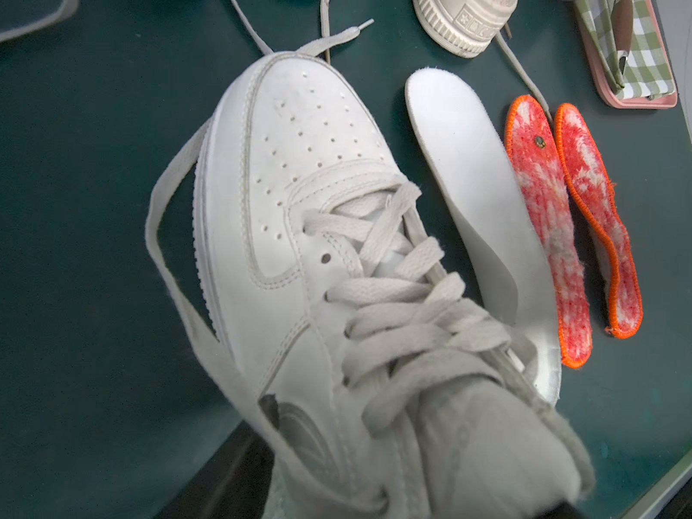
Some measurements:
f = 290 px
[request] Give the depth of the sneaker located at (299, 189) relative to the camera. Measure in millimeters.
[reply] 120
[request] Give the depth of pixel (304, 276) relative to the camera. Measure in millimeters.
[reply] 104
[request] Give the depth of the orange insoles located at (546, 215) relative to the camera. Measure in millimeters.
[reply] 234
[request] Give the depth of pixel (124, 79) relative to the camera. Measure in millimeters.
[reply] 146
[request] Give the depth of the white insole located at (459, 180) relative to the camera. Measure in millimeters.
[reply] 190
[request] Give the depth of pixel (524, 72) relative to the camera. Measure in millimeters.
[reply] 264
